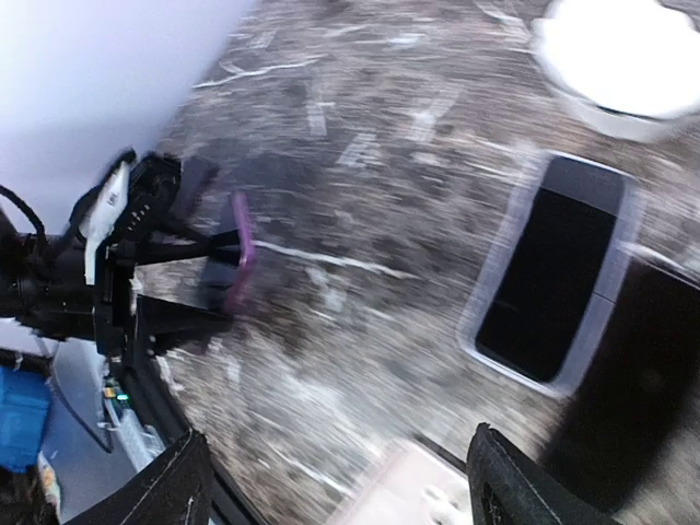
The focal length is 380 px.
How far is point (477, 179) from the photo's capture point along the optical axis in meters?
0.264

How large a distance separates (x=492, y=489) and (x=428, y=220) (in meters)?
0.219

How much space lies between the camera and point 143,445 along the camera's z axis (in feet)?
1.221

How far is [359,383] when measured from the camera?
0.872 feet

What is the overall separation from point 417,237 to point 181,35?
0.602 metres

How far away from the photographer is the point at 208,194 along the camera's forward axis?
1.454ft

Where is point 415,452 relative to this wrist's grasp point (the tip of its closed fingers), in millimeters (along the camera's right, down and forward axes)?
(50, 75, 134)

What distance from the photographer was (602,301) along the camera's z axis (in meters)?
0.185

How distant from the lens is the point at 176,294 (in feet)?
1.373

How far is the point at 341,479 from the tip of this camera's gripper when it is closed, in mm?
188

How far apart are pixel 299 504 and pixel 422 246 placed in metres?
0.226

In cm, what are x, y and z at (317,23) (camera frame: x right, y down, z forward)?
(-3.1, -33.5, 45.1)

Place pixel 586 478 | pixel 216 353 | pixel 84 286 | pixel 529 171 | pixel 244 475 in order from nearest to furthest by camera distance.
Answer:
pixel 586 478 < pixel 84 286 < pixel 529 171 < pixel 244 475 < pixel 216 353

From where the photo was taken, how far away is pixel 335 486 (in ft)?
0.814

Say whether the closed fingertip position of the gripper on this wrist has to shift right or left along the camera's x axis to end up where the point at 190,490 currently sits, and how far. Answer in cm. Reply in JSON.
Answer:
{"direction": "left", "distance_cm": 3.9}

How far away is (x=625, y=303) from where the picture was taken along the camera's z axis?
0.579 ft

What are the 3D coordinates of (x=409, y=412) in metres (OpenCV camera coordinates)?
(0.048, 0.102, 0.239)

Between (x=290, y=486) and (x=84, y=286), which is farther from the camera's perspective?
(x=290, y=486)

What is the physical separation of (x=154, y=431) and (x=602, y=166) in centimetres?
49.9

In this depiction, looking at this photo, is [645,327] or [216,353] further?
[216,353]

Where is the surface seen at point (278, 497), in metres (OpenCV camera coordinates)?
(-0.051, 0.194, 0.268)

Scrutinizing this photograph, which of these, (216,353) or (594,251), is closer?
(594,251)

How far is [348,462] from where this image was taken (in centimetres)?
25.0

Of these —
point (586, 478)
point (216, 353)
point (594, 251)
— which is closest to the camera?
point (586, 478)

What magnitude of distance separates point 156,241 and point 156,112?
447mm

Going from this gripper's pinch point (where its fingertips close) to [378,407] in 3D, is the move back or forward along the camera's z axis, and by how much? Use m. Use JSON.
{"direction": "forward", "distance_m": 0.158}

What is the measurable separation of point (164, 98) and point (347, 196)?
494 millimetres
